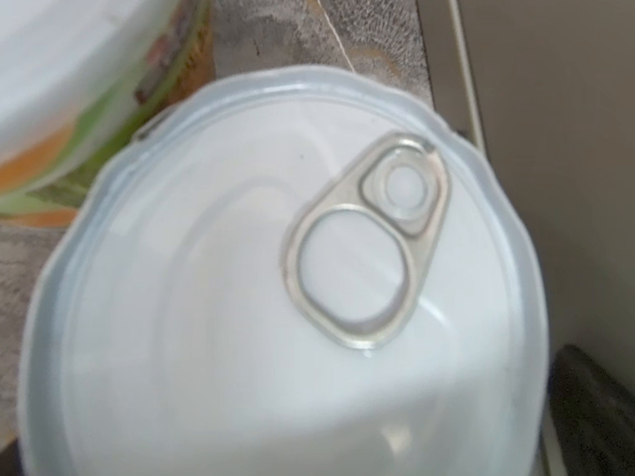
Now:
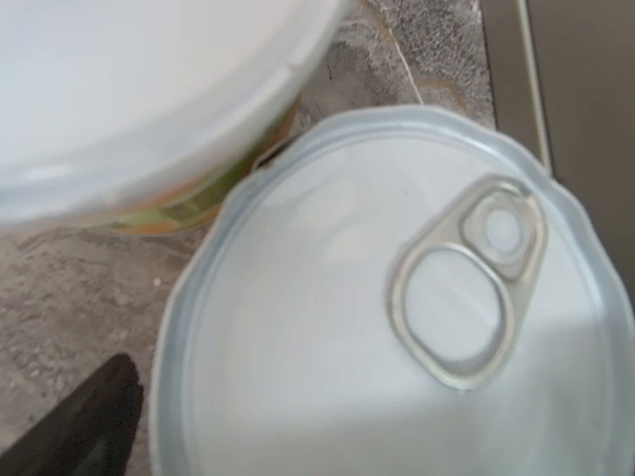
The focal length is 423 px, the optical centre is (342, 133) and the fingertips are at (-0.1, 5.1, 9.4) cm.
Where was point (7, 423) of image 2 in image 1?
out of view
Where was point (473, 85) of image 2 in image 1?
[406, 52]
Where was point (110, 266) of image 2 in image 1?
[29, 264]
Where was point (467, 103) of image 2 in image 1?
[401, 70]
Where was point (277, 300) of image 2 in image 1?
[160, 274]
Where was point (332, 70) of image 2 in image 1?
[259, 45]
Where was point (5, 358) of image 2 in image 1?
out of view
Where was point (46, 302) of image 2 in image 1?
out of view
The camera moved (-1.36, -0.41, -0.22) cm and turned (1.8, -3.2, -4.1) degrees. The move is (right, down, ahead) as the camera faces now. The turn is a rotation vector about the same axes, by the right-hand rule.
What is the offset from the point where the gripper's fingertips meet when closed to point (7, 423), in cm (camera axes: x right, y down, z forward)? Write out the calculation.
Same point in image 1: out of view, so can't triangulate
Depth ≈ 9.9 cm
Right of the camera ≈ -7.9 cm
Down from the camera ≈ 6.4 cm
Offset = (right, down, depth) - fingertips = (-7.9, 6.4, 9.9) - (-0.1, 5.1, 9.4) = (-7.8, 1.3, 0.5) cm
Between the fingers? no
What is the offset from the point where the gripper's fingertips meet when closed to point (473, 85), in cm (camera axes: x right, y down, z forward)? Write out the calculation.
Same point in image 1: (406, 52)
Lens distortion: small
Without the rotation = (406, 52) rotated by (-1.8, 3.2, 4.1) degrees = (435, 71)
Parallax in x = 435 - 473 = -38 px
Pixels from centre = 435 - 342 = 93 px
Depth = (focal length * move right - pixels from centre * move ahead) / parallax = (423 * (-1.36) - 93 * (-0.22)) / (-38) = (-575.28 - (-20.46)) / (-38) = -554.82 / (-38) = 14.6 cm
Right of the camera ≈ 4.5 cm
Down from the camera ≈ -1.5 cm
Offset = (right, down, depth) - fingertips = (4.5, -1.5, 14.6) - (-0.1, 5.1, 9.4) = (4.6, -6.6, 5.2) cm
Between the fingers? no
